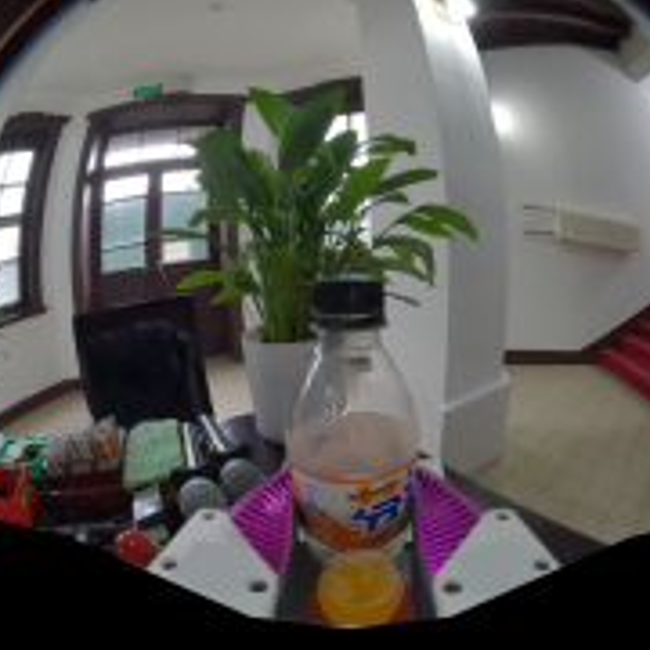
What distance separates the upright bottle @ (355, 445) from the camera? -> 0.10 m
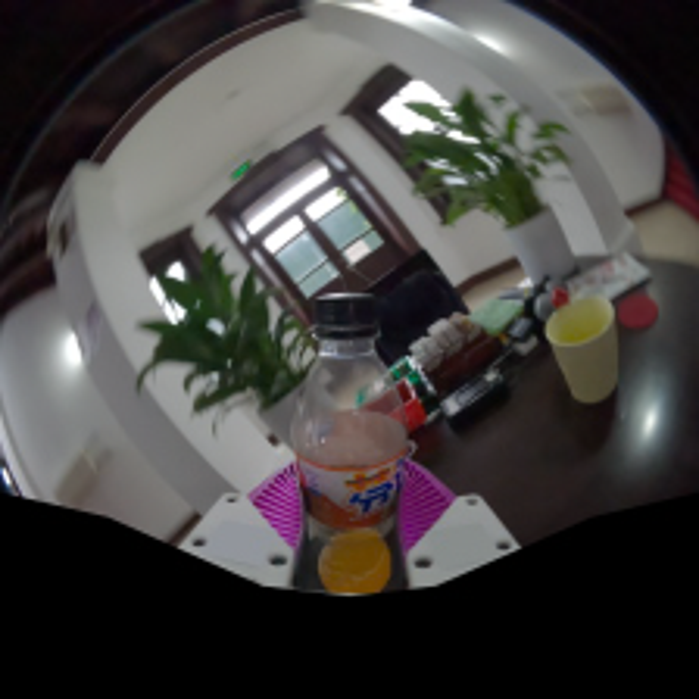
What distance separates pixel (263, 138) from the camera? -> 2.60 m
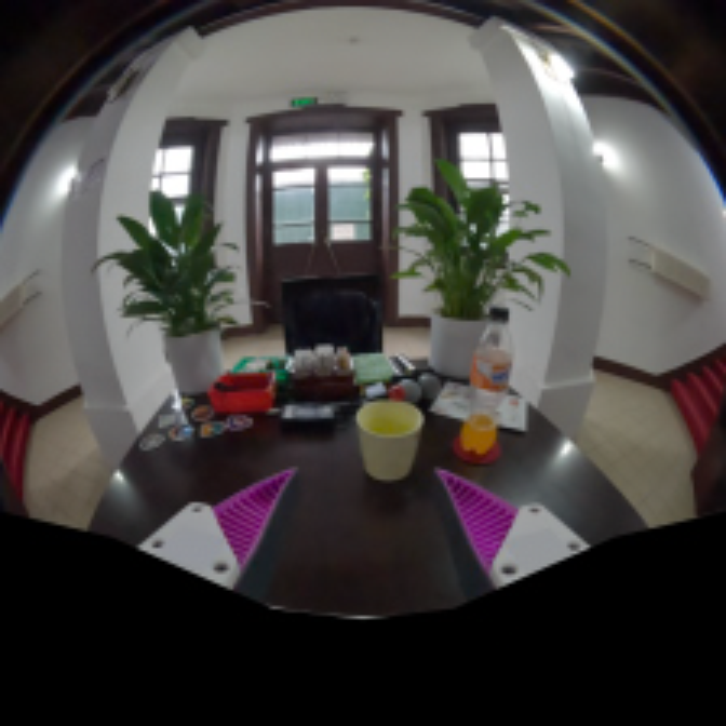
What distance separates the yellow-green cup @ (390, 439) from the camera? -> 0.30 m
